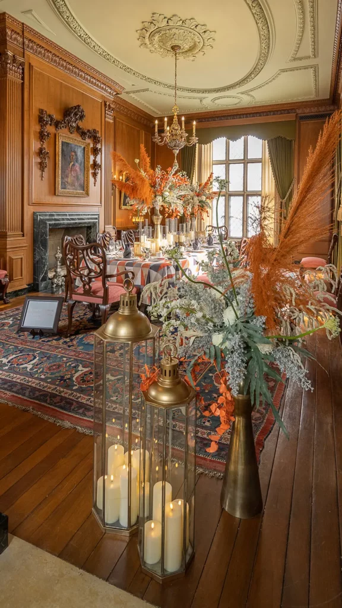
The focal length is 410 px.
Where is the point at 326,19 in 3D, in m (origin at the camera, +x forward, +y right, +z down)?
(4.93, 1.86, -3.41)

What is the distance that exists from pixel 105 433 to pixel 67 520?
0.40m

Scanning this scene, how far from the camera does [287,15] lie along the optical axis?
492cm

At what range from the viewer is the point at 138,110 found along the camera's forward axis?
8.83 meters

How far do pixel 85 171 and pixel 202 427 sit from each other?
19.2 feet

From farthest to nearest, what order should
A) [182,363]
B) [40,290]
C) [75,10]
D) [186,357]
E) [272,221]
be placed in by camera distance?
[40,290]
[75,10]
[182,363]
[186,357]
[272,221]

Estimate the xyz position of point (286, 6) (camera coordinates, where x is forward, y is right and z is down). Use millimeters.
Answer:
(4711, 1323, -3404)

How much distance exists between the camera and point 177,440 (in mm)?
1277

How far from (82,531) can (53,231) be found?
599 cm

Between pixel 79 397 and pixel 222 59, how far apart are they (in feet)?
18.8

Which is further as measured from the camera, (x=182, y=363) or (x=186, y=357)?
(x=182, y=363)

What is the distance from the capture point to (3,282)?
527cm

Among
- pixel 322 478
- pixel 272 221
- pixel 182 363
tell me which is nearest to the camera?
pixel 272 221

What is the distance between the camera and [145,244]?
15.6 feet

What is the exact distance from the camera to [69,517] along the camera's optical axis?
1.56m

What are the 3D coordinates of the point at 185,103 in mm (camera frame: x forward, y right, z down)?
(8477, 300, -4143)

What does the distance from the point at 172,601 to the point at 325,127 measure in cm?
139

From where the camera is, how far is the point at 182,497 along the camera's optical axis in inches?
52.6

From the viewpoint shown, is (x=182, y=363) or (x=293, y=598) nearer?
(x=293, y=598)

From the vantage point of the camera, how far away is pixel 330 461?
6.48 feet

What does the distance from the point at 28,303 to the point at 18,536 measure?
278cm

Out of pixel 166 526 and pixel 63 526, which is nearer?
pixel 166 526

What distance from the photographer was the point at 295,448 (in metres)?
2.09
